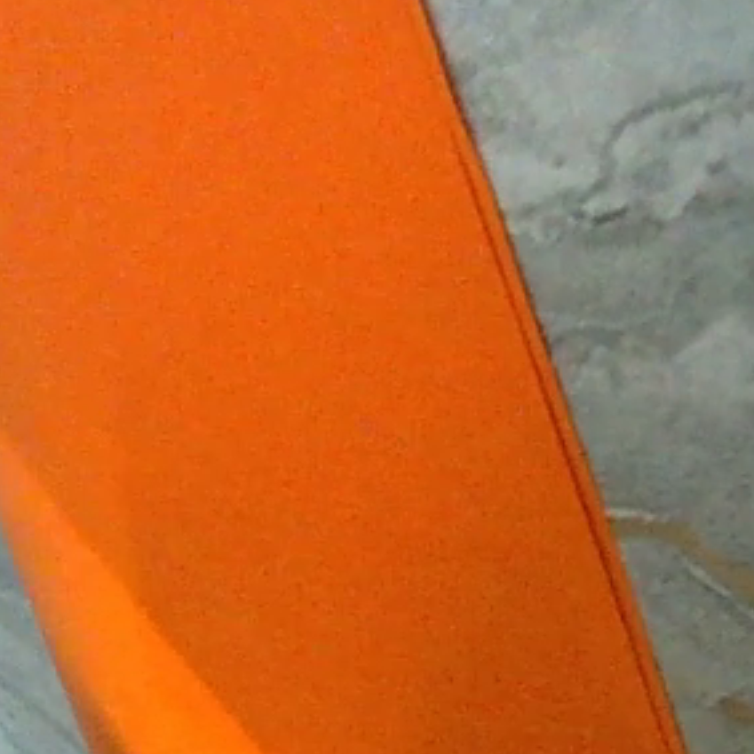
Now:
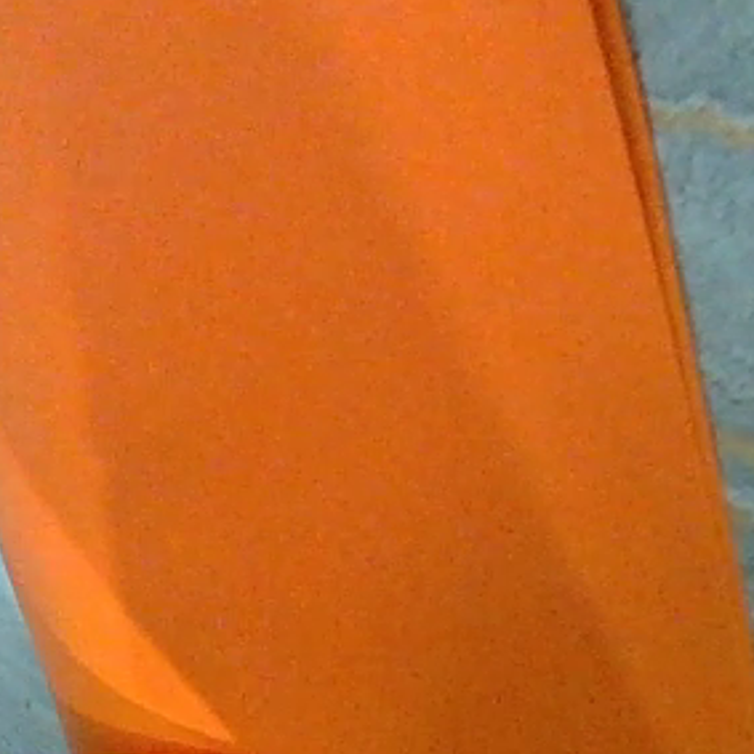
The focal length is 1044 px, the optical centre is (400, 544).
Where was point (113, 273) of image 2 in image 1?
[119, 553]
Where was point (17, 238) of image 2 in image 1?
[45, 514]
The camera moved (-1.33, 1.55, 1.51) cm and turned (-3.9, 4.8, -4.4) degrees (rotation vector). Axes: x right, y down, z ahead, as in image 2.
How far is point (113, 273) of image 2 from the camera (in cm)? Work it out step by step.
In image 1: (119, 553)
Lens distortion: small
With the camera's turn undone = (119, 553) rotated by (3.9, -4.8, 4.4) degrees = (25, 456)
Parallax in y = 456 - 273 = 183 px
Pixels from centre = 456 - 544 = -88 px
Depth = (focal length × move down - pixels from centre × move ahead) / parallax = (1044 × 1.55 - (-88) × 1.51) / 183 = (1618.2 - (-132.88)) / 183 = 1751.08 / 183 = 9.6 cm
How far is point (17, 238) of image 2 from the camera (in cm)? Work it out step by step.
In image 1: (45, 514)
Lens distortion: small
With the camera's turn undone = (45, 514) rotated by (3.9, -4.8, 4.4) degrees = (-52, 409)
Parallax in y = 409 - 238 = 171 px
Pixels from centre = 409 - 544 = -135 px
Depth = (focal length × move down - pixels from centre × move ahead) / parallax = (1044 × 1.55 - (-135) × 1.51) / 171 = (1618.2 - (-203.85)) / 171 = 1822.05 / 171 = 10.7 cm
